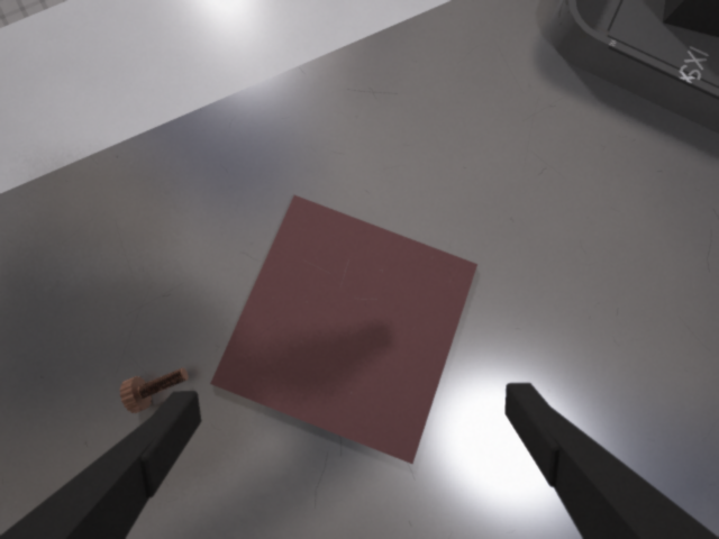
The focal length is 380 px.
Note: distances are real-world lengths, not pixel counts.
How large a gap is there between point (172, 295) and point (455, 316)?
0.131 m

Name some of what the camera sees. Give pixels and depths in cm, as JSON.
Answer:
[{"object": "tile", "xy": [348, 328], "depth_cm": 17.4}, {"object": "bolt", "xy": [142, 391], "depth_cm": 15.8}]

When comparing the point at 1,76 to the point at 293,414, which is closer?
the point at 293,414

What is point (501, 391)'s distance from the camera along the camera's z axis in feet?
0.571

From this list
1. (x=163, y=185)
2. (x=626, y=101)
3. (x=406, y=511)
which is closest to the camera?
(x=406, y=511)

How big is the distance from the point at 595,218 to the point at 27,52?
1.001 feet

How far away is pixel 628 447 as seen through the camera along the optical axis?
17.1 cm

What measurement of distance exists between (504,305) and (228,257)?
133 millimetres

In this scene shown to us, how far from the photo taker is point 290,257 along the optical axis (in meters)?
0.179

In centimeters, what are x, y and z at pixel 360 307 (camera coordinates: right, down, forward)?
(0.0, 1.7, 17.6)

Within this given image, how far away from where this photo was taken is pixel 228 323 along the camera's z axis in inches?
6.87

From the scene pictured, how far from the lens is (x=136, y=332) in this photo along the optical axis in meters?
0.172

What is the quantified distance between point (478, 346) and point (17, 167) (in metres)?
0.238

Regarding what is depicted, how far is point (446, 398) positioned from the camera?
17.2cm

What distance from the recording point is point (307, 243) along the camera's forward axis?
0.180 meters

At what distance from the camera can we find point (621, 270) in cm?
18.8

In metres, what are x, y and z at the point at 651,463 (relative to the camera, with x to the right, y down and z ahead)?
(0.130, 0.087, 0.171)

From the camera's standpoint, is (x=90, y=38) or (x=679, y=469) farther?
(x=90, y=38)
